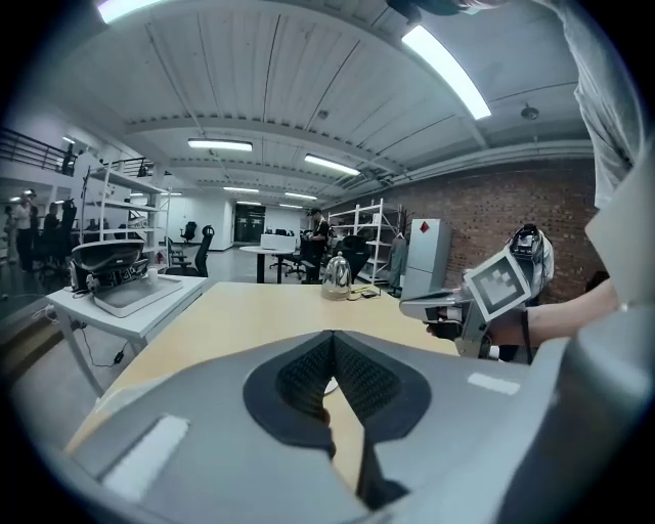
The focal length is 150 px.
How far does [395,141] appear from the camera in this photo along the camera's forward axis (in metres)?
2.213

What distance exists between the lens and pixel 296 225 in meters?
5.605

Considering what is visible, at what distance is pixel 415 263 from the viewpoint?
2414 millimetres

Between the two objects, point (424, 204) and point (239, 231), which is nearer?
point (424, 204)

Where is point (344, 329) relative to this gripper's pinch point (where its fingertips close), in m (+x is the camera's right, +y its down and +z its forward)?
(0.042, 0.195, 0.397)

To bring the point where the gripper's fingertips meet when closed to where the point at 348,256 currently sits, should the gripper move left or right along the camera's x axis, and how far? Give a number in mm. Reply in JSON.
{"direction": "right", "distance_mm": 166}

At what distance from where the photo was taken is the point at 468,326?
0.149 metres

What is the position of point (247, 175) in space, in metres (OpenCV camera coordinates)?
(-2.583, -2.565, 4.146)

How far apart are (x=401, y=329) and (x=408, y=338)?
0.060 meters

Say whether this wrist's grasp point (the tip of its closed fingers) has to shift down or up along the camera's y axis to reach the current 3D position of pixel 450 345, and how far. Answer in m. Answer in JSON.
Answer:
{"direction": "down", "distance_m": 0.241}

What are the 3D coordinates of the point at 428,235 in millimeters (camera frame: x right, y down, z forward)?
(1555, -345, 2198)

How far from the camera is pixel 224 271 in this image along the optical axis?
3367 mm

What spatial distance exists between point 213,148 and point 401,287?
4.983m

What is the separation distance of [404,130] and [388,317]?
2.736 m

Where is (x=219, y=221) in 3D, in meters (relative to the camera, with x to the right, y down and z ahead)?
(-4.033, -1.319, 4.862)

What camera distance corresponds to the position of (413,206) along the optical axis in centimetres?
304.3

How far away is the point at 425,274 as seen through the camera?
2239 millimetres

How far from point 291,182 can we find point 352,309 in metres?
5.037

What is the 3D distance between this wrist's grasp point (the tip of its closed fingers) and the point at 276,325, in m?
0.452

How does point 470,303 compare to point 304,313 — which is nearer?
point 470,303

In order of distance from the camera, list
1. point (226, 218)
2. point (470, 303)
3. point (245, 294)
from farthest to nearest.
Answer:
1. point (226, 218)
2. point (245, 294)
3. point (470, 303)

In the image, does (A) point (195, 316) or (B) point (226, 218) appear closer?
(A) point (195, 316)

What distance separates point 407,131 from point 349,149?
1083 mm

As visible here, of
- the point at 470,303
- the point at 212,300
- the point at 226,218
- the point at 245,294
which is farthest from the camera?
the point at 226,218

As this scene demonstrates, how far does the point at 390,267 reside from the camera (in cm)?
337.0

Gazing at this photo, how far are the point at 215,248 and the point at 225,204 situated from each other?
1668 millimetres

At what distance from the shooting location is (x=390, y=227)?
3406 millimetres
